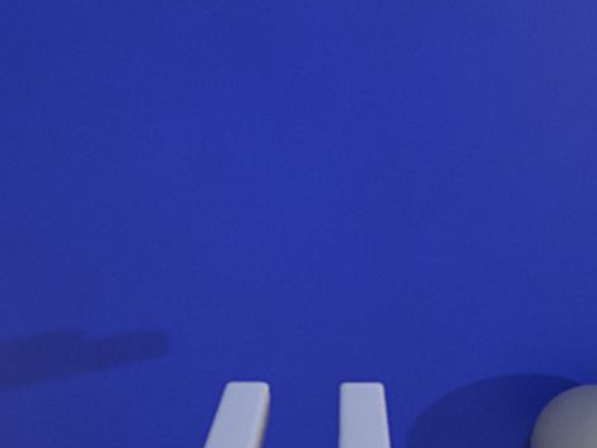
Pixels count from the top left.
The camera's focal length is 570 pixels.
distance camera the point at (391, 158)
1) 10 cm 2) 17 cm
2

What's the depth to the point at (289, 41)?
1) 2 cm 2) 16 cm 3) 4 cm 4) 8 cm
2

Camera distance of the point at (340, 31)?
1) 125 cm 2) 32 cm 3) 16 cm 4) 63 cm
3

